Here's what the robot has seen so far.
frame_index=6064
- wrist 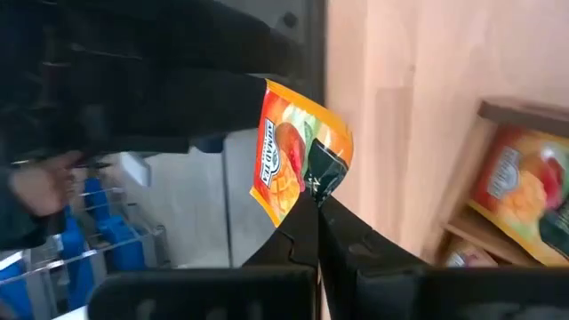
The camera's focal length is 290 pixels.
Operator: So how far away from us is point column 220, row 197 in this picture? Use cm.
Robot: roughly 230.6 centimetres
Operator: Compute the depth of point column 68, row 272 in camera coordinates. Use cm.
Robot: roughly 299.3 centimetres
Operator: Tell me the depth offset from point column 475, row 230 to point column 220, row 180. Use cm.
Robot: roughly 208.6 centimetres
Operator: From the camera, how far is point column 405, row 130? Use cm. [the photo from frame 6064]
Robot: roughly 24.2 centimetres
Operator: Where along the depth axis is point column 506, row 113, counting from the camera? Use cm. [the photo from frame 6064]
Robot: roughly 14.3 centimetres
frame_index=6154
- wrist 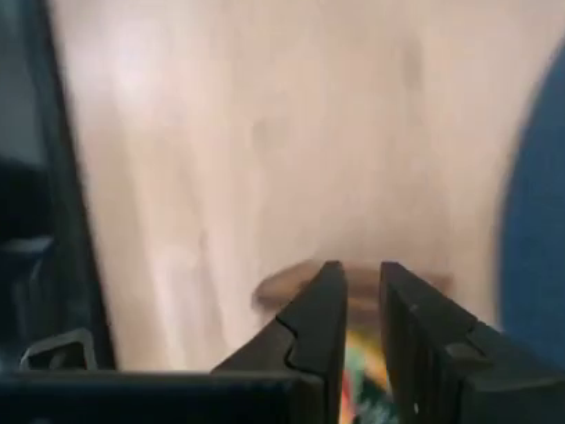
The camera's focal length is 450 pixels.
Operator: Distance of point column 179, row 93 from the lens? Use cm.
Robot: roughly 27.4 centimetres
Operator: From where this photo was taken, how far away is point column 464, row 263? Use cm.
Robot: roughly 20.5 centimetres
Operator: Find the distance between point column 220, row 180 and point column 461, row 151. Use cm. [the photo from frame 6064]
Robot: roughly 214.7 centimetres
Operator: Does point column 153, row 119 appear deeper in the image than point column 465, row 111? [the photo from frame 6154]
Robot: yes
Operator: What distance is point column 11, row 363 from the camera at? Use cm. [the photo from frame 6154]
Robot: roughly 27.7 centimetres
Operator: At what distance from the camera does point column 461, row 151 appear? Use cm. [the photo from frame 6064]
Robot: roughly 21.2 centimetres
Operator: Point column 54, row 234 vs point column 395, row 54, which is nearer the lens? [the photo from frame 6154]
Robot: point column 395, row 54
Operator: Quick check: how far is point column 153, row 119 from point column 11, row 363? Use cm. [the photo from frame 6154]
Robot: roughly 16.8 centimetres
